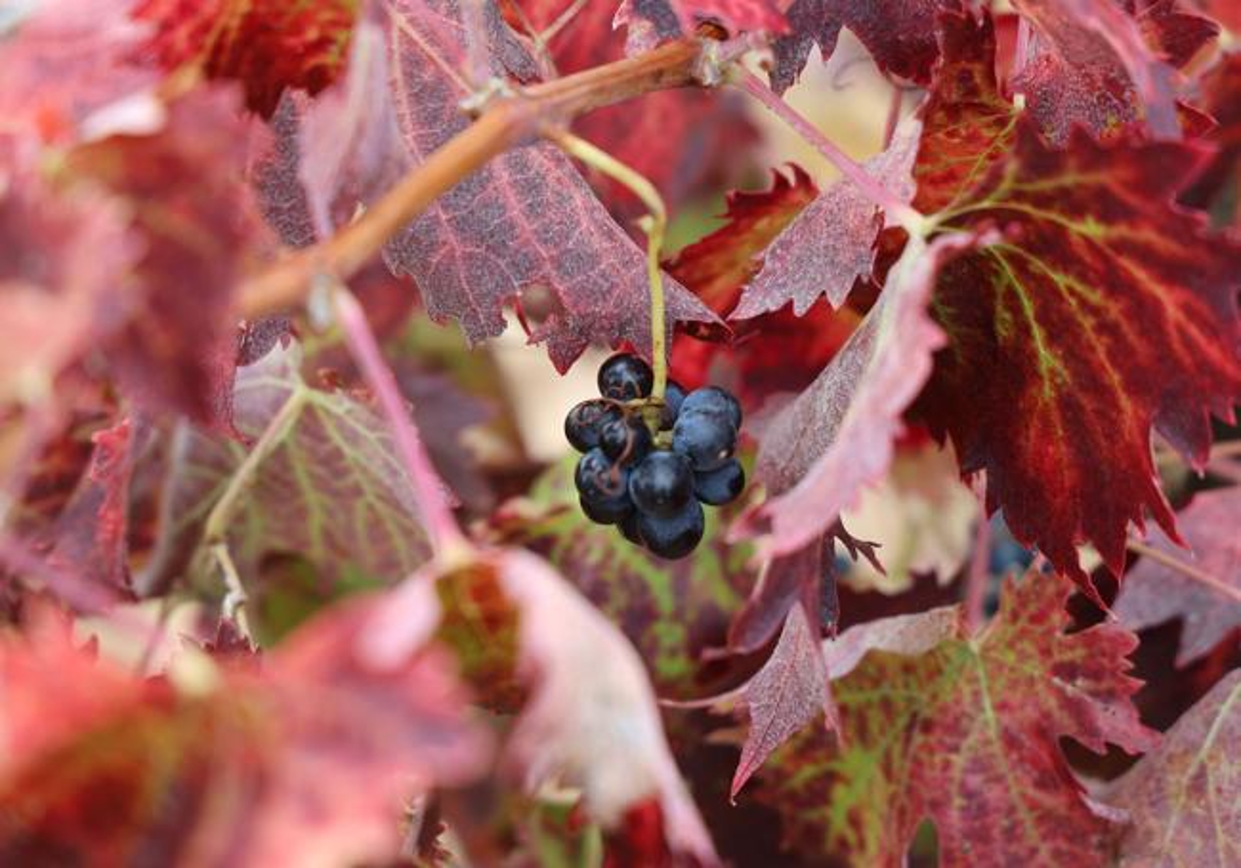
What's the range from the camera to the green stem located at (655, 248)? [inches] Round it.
24 in
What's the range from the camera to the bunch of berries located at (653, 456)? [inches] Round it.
25 in
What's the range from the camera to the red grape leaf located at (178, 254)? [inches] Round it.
19 in
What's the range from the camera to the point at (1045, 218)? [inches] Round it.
24 in
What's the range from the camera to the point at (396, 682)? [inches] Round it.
18 in
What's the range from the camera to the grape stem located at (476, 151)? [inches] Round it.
22 in
